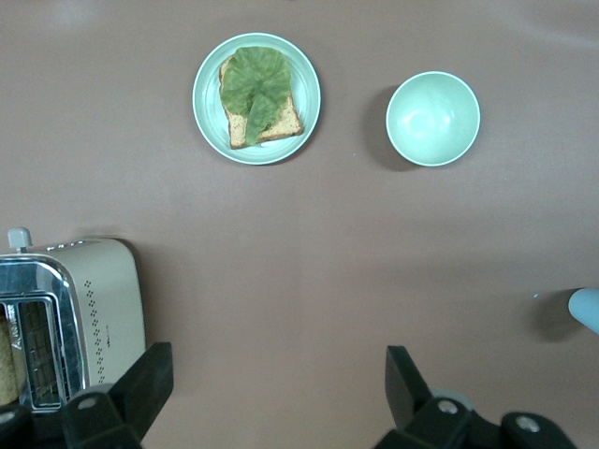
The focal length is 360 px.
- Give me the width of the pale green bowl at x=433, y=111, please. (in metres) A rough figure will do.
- approx. 0.13 m
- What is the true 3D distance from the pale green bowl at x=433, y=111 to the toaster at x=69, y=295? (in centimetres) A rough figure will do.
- approx. 57 cm
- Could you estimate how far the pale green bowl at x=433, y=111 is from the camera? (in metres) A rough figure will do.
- approx. 0.56 m
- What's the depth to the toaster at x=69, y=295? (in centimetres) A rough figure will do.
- approx. 44 cm
